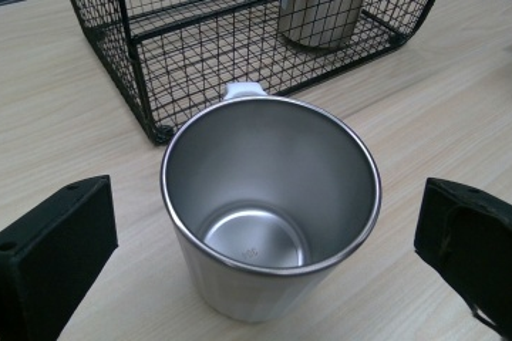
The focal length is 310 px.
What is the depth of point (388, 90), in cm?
31.0
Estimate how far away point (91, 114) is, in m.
0.276
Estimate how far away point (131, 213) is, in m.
0.219
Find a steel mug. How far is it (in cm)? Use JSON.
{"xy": [270, 213], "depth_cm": 20.1}
